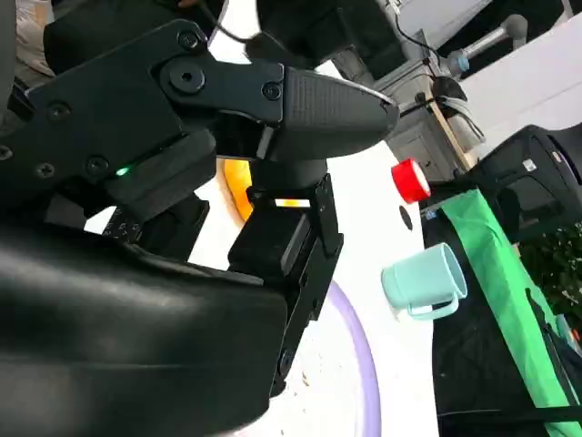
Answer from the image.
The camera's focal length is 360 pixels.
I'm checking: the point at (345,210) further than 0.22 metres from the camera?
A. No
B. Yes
B. Yes
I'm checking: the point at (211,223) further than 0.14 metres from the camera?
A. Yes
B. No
A. Yes
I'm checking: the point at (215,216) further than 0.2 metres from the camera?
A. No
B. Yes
B. Yes
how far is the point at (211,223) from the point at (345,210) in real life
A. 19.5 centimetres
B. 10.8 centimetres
A. 19.5 centimetres
